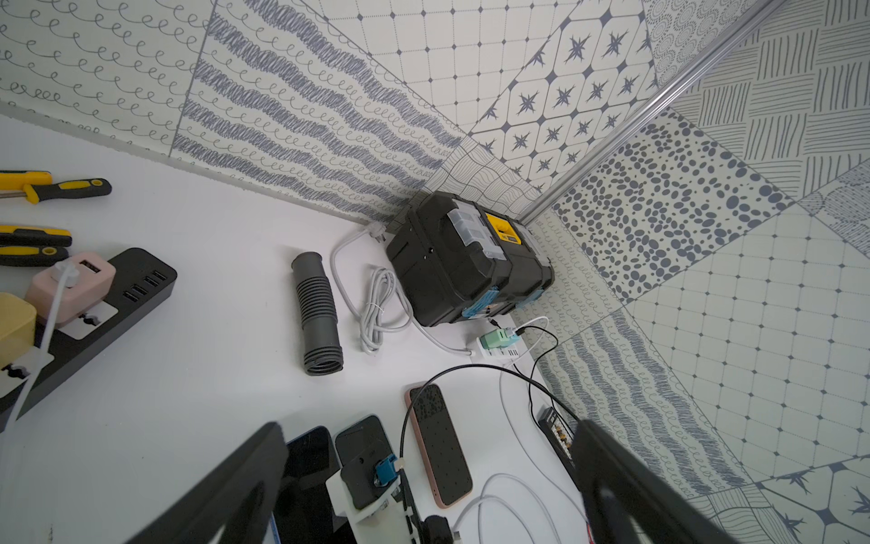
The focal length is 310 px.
Relative to the camera, the black power strip at (118, 291) sits at a depth of 10 inches.
Relative to the camera, the pink-cased phone at (437, 447) sits at a depth of 16 inches.
Relative to the camera, the pink adapter at (79, 282) sits at a depth of 9 inches.
Relative to the jaws, the side-to-side position of the pink adapter at (79, 282) is 10 inches left.
With respect to the fingers, the pink-cased phone at (437, 447) is located on the right.
To reach the black power strip at (118, 291), the hand has to go left.
In the wrist camera image, pointing straight at the pink-cased phone at (437, 447) requires the gripper to move down.
